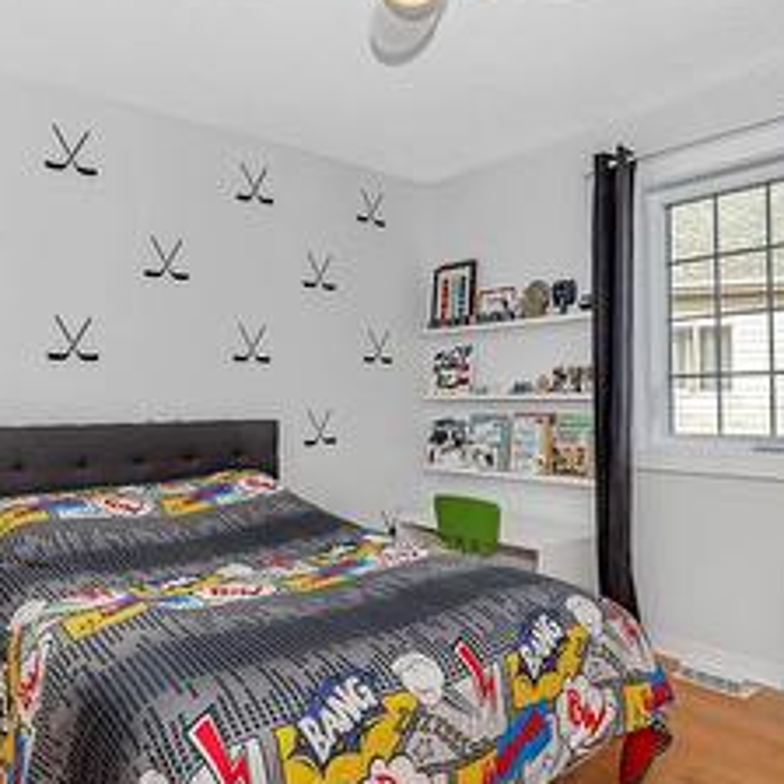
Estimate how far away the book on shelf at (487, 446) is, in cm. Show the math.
Endpoints: (490, 413), (490, 471)
Actual size ≈ 32.8 cm
Size in the image = 471 - 413 = 58 px
Focal length ≈ 750 px
Depth = focal length · actual size / size in the image = 750 · 32.8 / 58 = 424.1 cm
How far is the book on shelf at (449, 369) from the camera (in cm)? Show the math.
Endpoints: (456, 344), (456, 394)
Actual size ≈ 30.2 cm
Size in the image = 394 - 344 = 50 px
Depth = focal length · actual size / size in the image = 750 · 30.2 / 50 = 453.0 cm
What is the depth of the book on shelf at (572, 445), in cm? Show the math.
Endpoints: (572, 411), (572, 477)
Actual size ≈ 33.0 cm
Size in the image = 477 - 411 = 66 px
Depth = focal length · actual size / size in the image = 750 · 33.0 / 66 = 375.0 cm
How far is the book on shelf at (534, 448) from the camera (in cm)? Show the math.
Endpoints: (531, 414), (531, 475)
Actual size ≈ 32.6 cm
Size in the image = 475 - 414 = 61 px
Depth = focal length · actual size / size in the image = 750 · 32.6 / 61 = 400.8 cm
